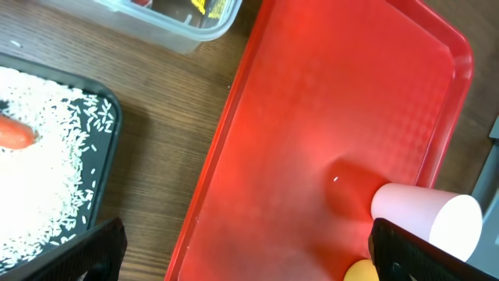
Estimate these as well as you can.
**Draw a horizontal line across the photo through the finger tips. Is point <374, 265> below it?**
yes

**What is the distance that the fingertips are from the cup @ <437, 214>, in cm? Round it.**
about 23 cm

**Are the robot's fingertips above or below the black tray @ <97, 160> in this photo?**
below

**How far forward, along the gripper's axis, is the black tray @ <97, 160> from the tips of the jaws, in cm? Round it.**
about 11 cm

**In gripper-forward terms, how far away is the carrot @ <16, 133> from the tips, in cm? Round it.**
about 9 cm

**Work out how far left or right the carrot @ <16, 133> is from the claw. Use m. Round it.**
left by 0.16 m

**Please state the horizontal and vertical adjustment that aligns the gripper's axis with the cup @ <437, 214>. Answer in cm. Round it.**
right by 18 cm, down by 9 cm

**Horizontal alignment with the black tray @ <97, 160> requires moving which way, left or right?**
left

